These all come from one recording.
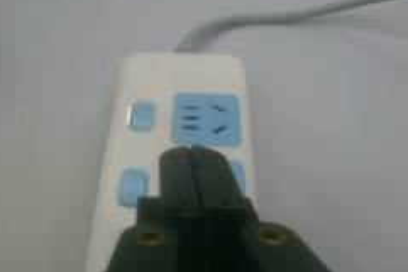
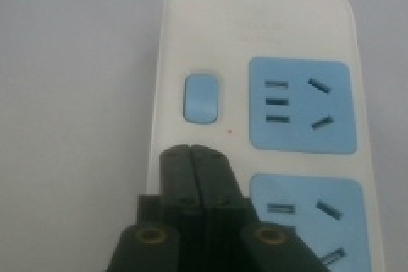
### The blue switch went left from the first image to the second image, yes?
no

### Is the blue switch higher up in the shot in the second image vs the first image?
yes

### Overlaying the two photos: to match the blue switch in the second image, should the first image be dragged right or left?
right

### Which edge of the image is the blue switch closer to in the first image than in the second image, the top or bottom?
bottom

